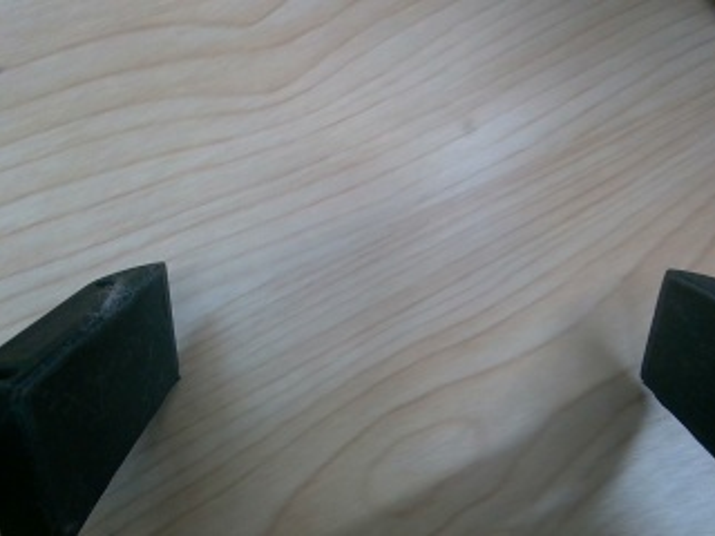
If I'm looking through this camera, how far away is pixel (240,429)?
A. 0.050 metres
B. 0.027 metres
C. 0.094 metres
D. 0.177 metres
C.
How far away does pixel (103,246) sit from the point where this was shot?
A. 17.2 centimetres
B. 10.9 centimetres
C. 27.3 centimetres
B.
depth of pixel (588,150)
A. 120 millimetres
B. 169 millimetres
A.
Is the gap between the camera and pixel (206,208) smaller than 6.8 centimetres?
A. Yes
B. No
B.
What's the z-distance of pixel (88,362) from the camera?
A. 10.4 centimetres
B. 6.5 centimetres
B.
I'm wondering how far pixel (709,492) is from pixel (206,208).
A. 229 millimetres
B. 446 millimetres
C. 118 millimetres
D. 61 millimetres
C.
